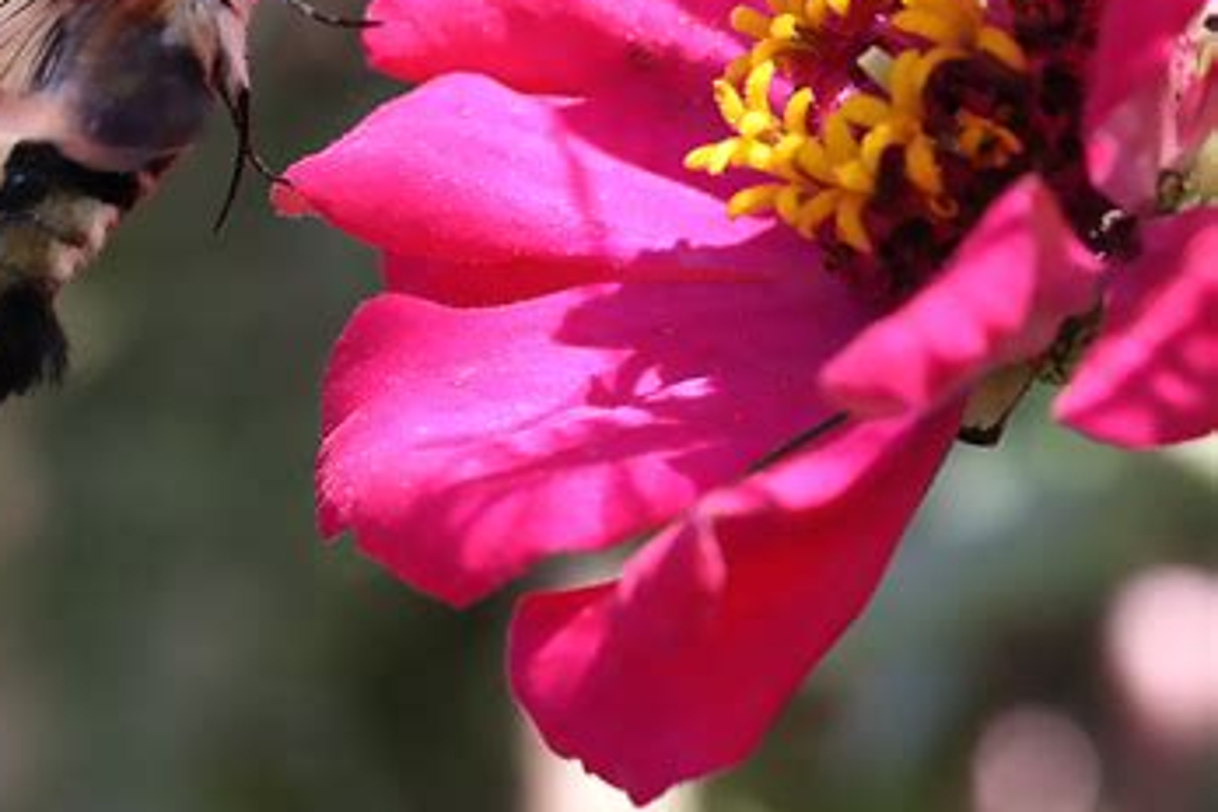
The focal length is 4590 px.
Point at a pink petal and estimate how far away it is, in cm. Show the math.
Location: (558, 414)
Edges: (320, 484), (859, 316)
Apparent span = sqrt((859 - 320)^2 + (484 - 316)^2) = 565 px
True span: about 2.7 cm
Distance from the camera = focal length * true span / apparent span = 4590 * 2.7 / 565 = 21.9 cm
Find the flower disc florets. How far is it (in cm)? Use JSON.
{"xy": [908, 78], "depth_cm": 22.1}
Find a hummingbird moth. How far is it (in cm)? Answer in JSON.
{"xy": [22, 29], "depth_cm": 23.0}
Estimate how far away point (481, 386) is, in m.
0.22
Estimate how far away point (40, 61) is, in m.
0.23
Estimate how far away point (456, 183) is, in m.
0.22
